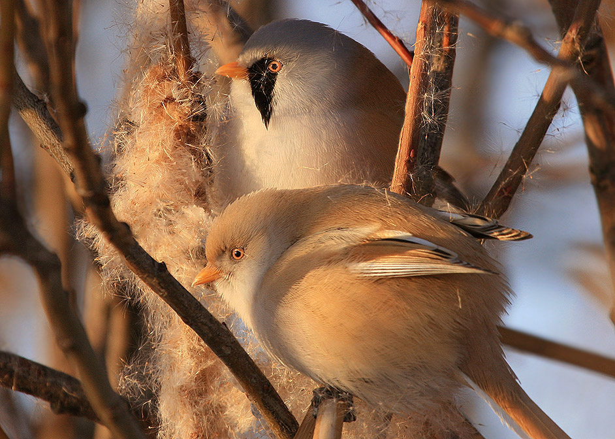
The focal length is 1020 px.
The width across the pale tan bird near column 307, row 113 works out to 4.4 cm.
